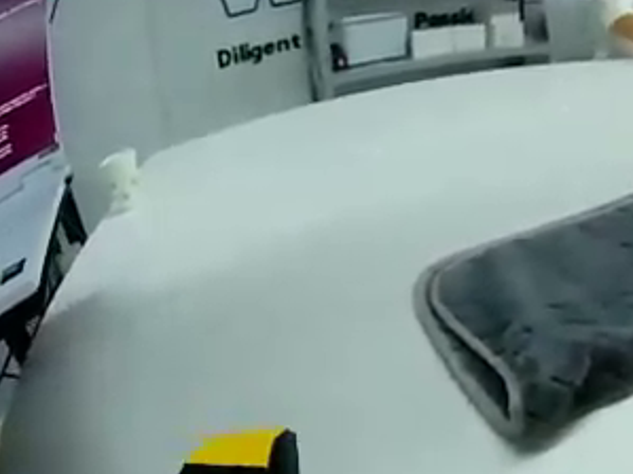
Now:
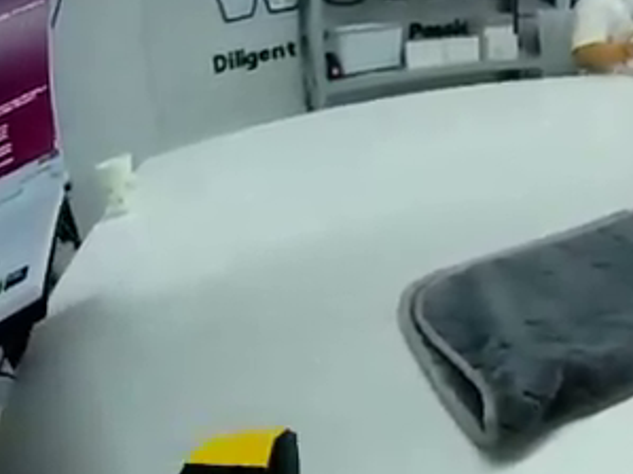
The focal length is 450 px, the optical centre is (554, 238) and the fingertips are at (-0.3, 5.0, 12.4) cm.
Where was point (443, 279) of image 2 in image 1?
[460, 262]
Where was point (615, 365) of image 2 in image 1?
out of view
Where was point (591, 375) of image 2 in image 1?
[619, 358]
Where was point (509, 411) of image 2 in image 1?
[535, 398]
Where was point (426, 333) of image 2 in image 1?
[444, 318]
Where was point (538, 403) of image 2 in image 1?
[567, 389]
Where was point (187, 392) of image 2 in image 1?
[192, 386]
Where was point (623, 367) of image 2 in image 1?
out of view
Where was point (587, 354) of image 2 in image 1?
[613, 337]
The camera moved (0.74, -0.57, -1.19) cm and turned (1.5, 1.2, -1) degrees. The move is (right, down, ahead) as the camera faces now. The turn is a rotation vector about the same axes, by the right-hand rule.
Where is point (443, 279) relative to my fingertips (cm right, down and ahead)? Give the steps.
In image 1: (460, 262)
Lens distortion: small
Corrected for the turn = (460, 262) rotated by (-1.5, -1.2, 1) degrees = (449, 272)
Parallax in y = 272 - 279 = -7 px, too small to triangulate
Estimated depth: about 32.6 cm
Right of the camera: about -8.3 cm
Down from the camera: about 3.0 cm
From the fingertips = (right, down, depth) - fingertips = (-8.3, 3.0, 32.6) - (-0.3, 5.0, 12.4) = (-8.0, -2.0, 20.2) cm
Between the fingers? no
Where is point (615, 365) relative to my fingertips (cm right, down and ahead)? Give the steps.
In image 1: out of view, so can't triangulate
Estimated depth: about 23.5 cm
Right of the camera: about 3.3 cm
Down from the camera: about 6.8 cm
From the fingertips = (right, down, depth) - fingertips = (3.3, 6.8, 23.5) - (-0.3, 5.0, 12.4) = (3.6, 1.8, 11.1) cm
Between the fingers? no
